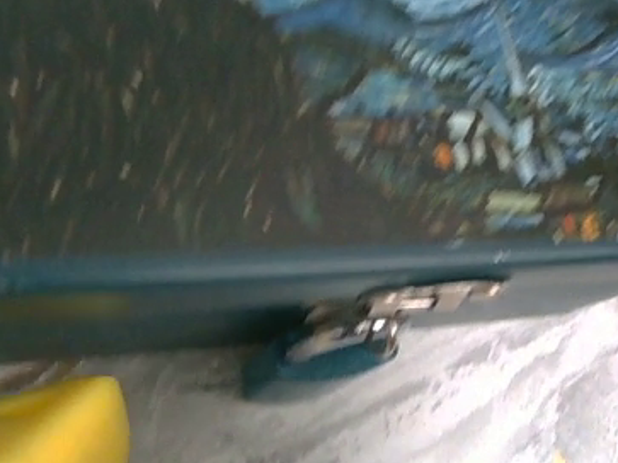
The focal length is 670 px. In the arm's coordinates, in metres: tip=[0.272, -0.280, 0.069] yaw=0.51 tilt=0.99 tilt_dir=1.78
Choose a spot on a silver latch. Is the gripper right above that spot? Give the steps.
Silver latch: at (407, 300)
Spot straight below the gripper: (286, 444)
Gap right in the image ≈ -0.002 m
Gap up in the image ≈ 0.014 m
Image right, in the arm's axes = (cos(yaw), sin(yaw)) = (cos(0.51), sin(0.51)) = (0.873, 0.488)
Image up, in the arm's axes = (-sin(yaw), cos(yaw)) = (-0.488, 0.873)
Move = gap right × image right + gap up × image up = -0.002 × (0.873, 0.488) + 0.014 × (-0.488, 0.873) = (-0.009, 0.011) m
Goal = tip + move = (0.272, -0.280) + (-0.009, 0.011) = (0.263, -0.269) m
Distance to move = √((-0.009)² + 0.011²) = 0.014 m
Lined up (within 0.02 m)? 0.014 < 0.02, so yes
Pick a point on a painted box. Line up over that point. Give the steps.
Painted box: at (343, 11)
Spot straight below the gripper: (286, 444)
Gap right in the image ≈ -0.018 m (measured parallel to the ground, though from here the point appears right of the landing spot)
Gap up in the image ≈ 0.046 m
Image right, in the arm's axes = (cos(yaw), sin(yaw)) = (cos(0.51), sin(0.51)) = (0.873, 0.488)
Image up, in the arm's axes = (-sin(yaw), cos(yaw)) = (-0.488, 0.873)
Move = gap right × image right + gap up × image up = -0.018 × (0.873, 0.488) + 0.046 × (-0.488, 0.873) = (-0.038, 0.031) m
Goal = tip + move = (0.272, -0.280) + (-0.038, 0.031) = (0.234, -0.249) m
Distance to move = √((-0.038)² + 0.031²) = 0.049 m
Lined up to begin with (within 0.02 m)? 0.049 ≥ 0.02, so no
